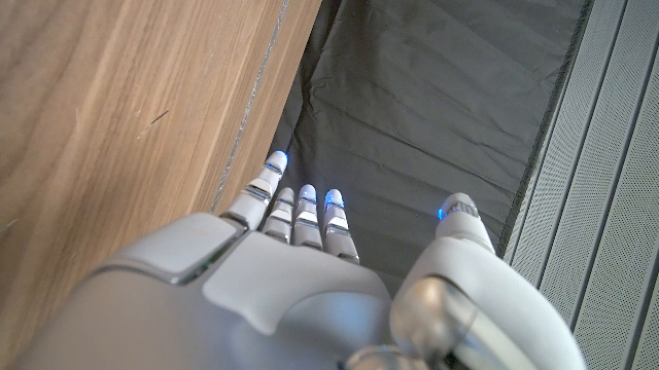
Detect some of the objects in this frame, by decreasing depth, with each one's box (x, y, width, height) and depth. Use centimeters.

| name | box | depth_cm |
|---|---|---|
| gray perforated panel | [512, 0, 112, 286] | 130.9 |
| black fabric sheet | [272, 0, 311, 292] | 69.5 |

